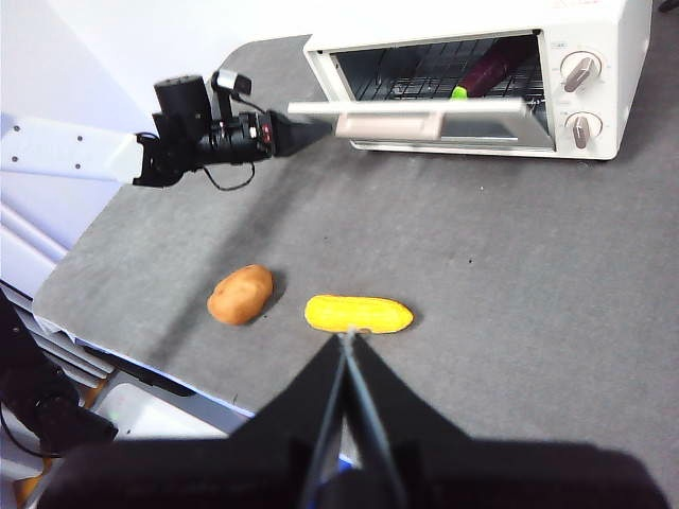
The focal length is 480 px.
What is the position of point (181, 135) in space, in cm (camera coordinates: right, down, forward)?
(-20.2, -14.4, 58.4)

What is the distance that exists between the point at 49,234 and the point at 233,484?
5.540 ft

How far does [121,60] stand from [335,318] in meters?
1.230

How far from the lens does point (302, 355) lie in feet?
1.923

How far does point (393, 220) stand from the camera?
65.6 cm

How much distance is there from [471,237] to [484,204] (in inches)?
2.05

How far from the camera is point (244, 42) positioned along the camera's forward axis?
1.171 meters

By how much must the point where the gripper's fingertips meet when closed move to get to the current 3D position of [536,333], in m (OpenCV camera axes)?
(0.192, 0.056, 0.357)

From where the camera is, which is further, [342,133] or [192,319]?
[192,319]

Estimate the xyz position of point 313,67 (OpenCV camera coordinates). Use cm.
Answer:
(-4.5, -24.3, 62.7)

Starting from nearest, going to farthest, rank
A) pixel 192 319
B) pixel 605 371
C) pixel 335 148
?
pixel 605 371, pixel 192 319, pixel 335 148

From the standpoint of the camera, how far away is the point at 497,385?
1.564 feet

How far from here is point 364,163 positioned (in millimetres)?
747

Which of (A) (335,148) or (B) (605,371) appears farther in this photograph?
(A) (335,148)

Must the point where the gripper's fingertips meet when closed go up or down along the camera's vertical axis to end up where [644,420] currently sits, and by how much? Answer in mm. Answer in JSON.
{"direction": "down", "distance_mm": 118}

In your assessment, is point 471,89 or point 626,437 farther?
point 471,89

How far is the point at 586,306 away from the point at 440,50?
44.7 cm

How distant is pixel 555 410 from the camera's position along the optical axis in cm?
44.3

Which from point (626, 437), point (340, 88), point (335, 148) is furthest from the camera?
point (335, 148)

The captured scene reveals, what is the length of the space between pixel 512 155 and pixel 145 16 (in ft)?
3.417

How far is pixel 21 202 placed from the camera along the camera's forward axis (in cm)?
139.7

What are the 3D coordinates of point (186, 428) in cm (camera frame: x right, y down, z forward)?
(-20.1, 21.8, 59.5)

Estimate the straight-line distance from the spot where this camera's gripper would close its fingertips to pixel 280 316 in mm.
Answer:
513

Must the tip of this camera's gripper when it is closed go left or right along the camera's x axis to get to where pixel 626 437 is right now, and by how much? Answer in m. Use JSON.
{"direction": "right", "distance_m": 0.238}

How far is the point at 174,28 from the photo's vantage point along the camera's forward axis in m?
1.210

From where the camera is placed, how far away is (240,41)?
1171 millimetres

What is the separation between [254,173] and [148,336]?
1.039 feet
